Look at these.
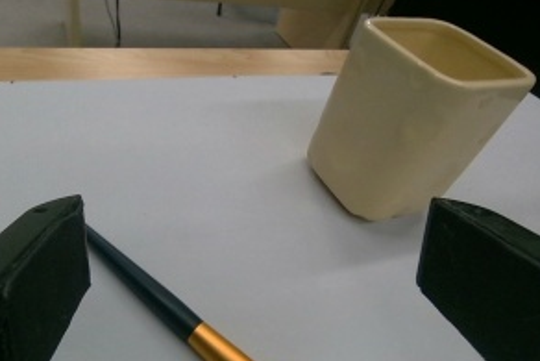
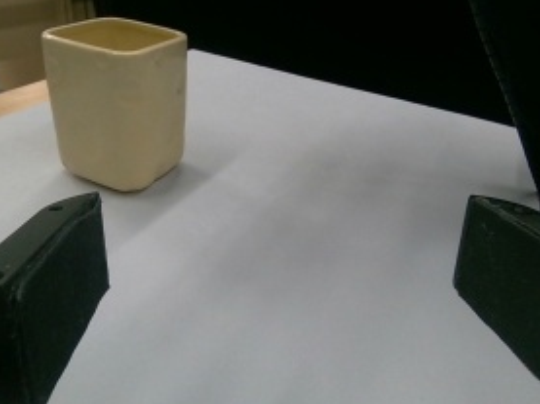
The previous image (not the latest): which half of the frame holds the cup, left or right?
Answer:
Right
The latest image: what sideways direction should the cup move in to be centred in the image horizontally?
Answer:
Right
